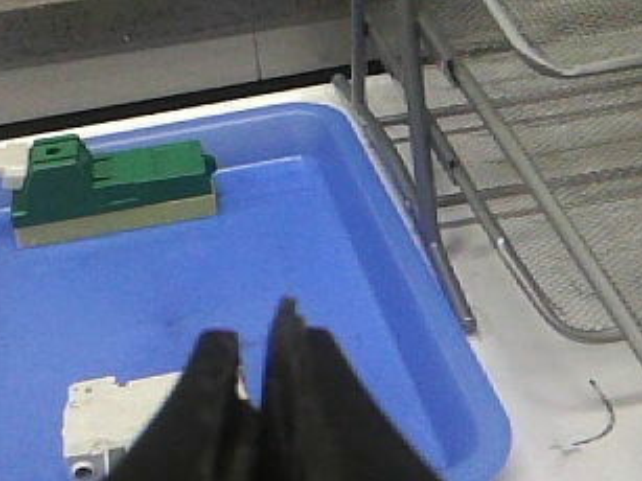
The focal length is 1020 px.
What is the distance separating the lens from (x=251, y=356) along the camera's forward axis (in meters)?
0.50

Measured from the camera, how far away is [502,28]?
0.40m

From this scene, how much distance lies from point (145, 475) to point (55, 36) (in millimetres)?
619

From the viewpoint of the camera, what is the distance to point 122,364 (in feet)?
1.64

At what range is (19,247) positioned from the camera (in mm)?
584

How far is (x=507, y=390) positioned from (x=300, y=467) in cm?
39.6

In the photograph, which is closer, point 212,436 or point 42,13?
point 212,436

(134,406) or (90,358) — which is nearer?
(134,406)

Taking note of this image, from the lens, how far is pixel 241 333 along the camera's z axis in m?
0.51

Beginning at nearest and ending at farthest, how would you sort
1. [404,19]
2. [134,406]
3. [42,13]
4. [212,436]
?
[212,436]
[134,406]
[404,19]
[42,13]

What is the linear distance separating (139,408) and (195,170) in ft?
0.63

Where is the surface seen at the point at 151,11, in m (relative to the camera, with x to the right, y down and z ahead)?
(-0.113, -0.152, 0.670)

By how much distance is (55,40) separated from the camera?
667 mm

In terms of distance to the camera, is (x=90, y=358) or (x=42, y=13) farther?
(x=42, y=13)

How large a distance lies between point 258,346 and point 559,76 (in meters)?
0.20

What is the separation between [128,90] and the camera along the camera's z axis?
0.70m

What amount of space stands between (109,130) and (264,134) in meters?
0.12

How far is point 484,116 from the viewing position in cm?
42.7

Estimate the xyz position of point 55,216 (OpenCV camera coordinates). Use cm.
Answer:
(-15.1, -1.4, 57.7)

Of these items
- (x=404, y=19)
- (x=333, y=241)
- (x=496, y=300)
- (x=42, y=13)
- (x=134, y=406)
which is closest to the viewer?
(x=134, y=406)

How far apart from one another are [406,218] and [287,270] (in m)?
0.07

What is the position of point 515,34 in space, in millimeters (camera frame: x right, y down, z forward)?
(75, -80, 396)

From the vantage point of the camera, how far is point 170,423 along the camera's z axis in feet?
0.32
